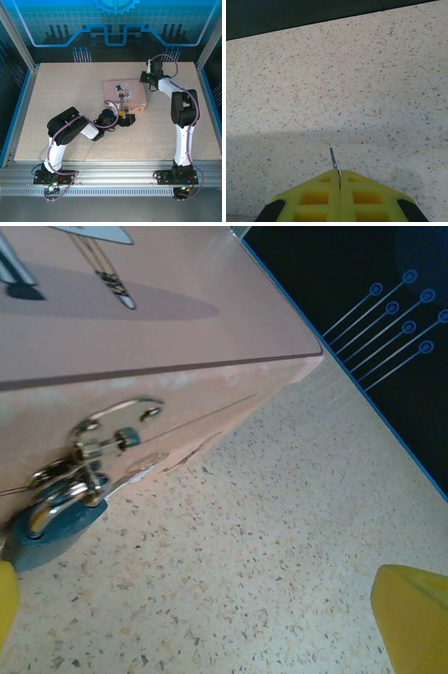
Question: What's the z-distance of the pink picture-lidded tin near (77,329) from the camera? I need it in centimeters.
Answer: 6.1 centimetres from the camera.

Question: Vertically, in the tool's frame, how far is it from the tool tip's line to the pink picture-lidded tin near (77,329)? I need it in centimeters.
Answer: Around 6.3 centimetres up, I think.

Question: In this picture, how far from the camera is the hasp near (109,427)? I need it in centimeters.
Answer: Depth: 7.2 centimetres.

Question: Relative to my fingertips, how far to the side is the hasp near (109,427)? I need it in centimeters.
Answer: Looks like 1.7 centimetres left.

Question: Which side would I find the pink picture-lidded tin near (77,329) on relative to my fingers, left or right?
Answer: Looks like left.

